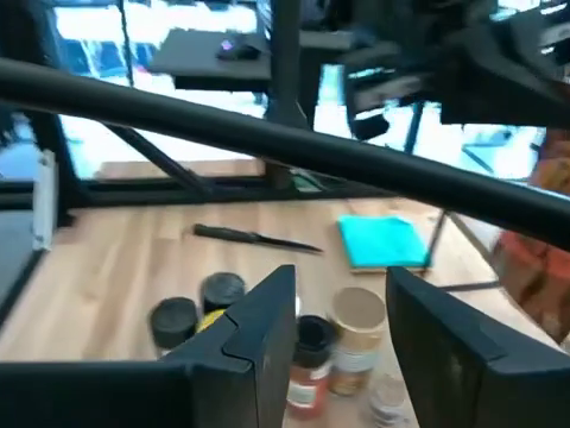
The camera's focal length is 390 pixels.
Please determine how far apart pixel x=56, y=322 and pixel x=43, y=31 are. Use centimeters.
Around 38.6 cm.
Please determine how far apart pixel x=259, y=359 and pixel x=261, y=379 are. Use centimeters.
Around 0.5 cm.
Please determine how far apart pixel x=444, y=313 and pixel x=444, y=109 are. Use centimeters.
Around 20.2 cm.
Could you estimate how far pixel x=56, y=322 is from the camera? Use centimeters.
46.8 cm, roughly.
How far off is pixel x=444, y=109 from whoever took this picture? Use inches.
Around 9.5 in.
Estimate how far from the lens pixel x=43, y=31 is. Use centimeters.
Depth: 53.6 cm.
